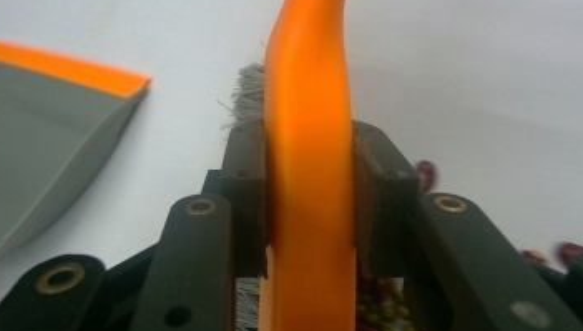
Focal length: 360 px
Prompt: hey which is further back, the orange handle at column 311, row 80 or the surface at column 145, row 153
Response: Looking at the orange handle at column 311, row 80 and the surface at column 145, row 153, the one further back is the surface at column 145, row 153.

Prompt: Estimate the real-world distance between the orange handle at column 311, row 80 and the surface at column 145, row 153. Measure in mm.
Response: The orange handle at column 311, row 80 and the surface at column 145, row 153 sit about 130 mm from each other.

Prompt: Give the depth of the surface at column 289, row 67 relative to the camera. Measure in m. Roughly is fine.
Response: The camera is separated from the surface at column 289, row 67 by 0.08 m.

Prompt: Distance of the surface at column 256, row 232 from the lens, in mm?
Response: The estimated depth of the surface at column 256, row 232 from the camera is 76 mm.

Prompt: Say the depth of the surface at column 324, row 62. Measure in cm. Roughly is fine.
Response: From where the picture was taken, the surface at column 324, row 62 is about 8 cm away.

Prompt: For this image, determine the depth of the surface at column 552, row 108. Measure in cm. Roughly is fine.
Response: The z-distance from the camera to the surface at column 552, row 108 is 13 cm.

